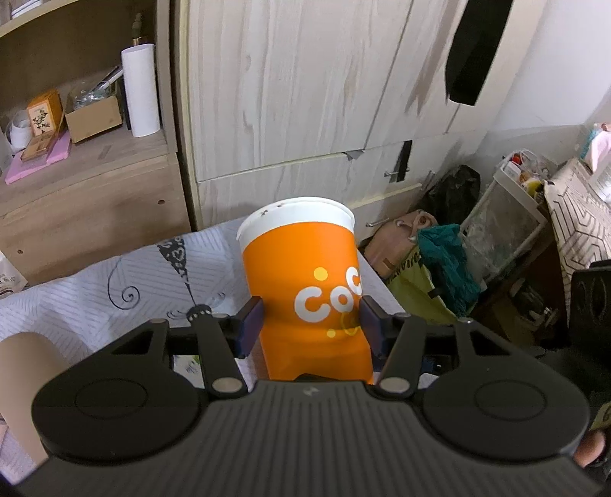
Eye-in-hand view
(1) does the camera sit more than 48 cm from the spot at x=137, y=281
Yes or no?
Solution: no
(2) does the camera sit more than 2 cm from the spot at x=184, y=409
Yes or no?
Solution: yes
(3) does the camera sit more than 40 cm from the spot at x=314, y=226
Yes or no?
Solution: no
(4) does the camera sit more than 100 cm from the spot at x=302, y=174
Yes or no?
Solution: no
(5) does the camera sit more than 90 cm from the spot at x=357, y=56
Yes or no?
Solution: no
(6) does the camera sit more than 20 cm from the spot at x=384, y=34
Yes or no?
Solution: yes
